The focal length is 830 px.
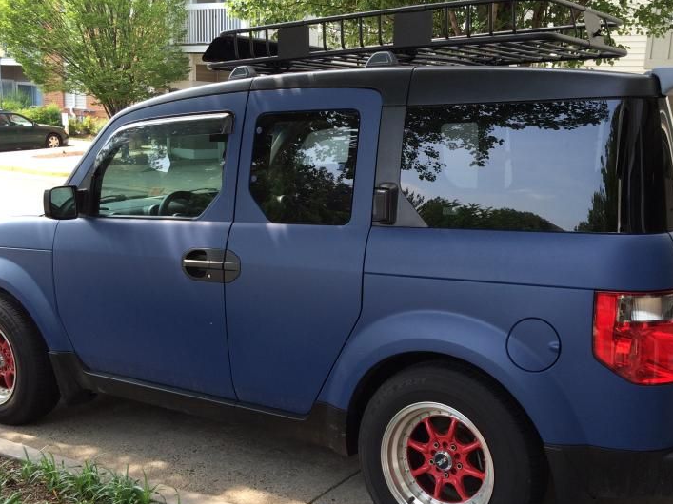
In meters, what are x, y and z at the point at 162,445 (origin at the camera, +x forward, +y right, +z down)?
(4.64, -0.97, 1.08)

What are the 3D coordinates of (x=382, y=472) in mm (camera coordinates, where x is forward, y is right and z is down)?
(3426, 191, 920)

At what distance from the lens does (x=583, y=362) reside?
2905 millimetres

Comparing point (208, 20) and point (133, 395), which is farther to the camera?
point (208, 20)

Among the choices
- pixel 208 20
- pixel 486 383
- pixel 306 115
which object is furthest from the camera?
pixel 208 20

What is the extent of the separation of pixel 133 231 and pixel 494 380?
2.05 meters

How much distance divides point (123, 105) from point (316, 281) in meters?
19.9

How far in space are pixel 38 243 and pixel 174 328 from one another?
110 cm

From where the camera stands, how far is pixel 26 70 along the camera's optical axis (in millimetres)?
21969

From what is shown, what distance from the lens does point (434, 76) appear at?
3.38m

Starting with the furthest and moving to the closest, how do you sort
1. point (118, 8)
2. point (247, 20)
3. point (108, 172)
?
1. point (118, 8)
2. point (247, 20)
3. point (108, 172)

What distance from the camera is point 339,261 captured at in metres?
3.52

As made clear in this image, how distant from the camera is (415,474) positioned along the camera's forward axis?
342 centimetres

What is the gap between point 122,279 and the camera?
424 centimetres

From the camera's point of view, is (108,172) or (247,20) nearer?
(108,172)

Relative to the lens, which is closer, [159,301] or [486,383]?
[486,383]

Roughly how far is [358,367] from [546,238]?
0.97 metres

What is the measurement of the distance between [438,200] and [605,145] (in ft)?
2.28

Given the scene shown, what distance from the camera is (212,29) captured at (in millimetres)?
25222

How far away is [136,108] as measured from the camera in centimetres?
445

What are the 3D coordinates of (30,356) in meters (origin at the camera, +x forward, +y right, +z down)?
(4.67, -1.70, 0.58)

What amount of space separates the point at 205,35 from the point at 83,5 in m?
5.32

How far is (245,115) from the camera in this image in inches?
155
